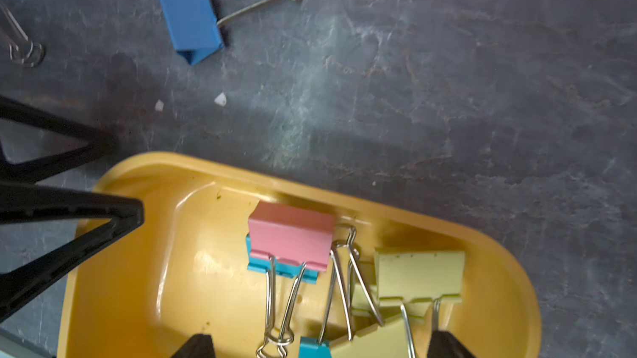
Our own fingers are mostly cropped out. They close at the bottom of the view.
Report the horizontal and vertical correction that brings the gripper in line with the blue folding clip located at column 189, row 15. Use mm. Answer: 89 millimetres left / 101 millimetres up.
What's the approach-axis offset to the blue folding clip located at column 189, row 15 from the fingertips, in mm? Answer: 160 millimetres.
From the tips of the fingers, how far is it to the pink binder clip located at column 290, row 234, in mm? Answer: 83 millimetres.
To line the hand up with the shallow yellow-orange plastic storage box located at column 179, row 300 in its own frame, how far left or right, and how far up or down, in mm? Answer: 108 millimetres left / 81 millimetres down.
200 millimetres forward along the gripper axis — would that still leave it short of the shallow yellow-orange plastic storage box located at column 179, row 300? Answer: No.
